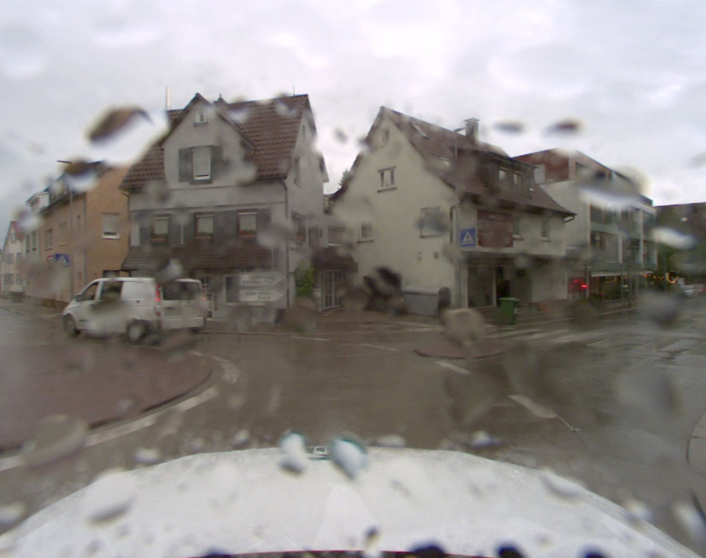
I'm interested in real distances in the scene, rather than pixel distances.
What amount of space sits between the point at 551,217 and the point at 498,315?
331 inches

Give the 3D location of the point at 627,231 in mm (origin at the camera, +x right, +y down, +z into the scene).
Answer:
(22982, -4022, 40430)

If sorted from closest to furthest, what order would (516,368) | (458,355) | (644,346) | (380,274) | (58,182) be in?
(516,368) < (458,355) < (644,346) < (380,274) < (58,182)

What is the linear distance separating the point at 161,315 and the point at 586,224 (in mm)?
30379

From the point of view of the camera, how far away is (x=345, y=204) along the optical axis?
1015 inches

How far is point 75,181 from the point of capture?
2634cm

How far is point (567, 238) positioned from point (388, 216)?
17.0 meters

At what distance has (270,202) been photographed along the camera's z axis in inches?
694

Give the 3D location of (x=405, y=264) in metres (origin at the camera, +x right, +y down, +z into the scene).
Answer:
(2.46, -0.74, 22.78)

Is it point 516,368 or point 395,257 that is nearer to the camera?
point 516,368

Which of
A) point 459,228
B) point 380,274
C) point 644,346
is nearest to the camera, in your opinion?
point 644,346

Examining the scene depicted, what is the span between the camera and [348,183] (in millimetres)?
25401

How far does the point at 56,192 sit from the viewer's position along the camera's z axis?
1211 inches

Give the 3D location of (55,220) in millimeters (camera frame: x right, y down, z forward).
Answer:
(-20487, -3990, 29616)

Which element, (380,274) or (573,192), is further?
(573,192)

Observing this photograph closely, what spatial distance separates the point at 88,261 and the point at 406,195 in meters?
21.0

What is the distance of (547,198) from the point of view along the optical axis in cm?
2829

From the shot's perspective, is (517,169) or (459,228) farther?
(517,169)

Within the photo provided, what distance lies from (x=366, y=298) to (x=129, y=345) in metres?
14.1

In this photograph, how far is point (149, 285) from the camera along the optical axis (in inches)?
471

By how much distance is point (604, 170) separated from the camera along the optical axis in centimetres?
4271

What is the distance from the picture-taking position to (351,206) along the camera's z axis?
2543 centimetres

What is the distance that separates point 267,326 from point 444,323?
689cm
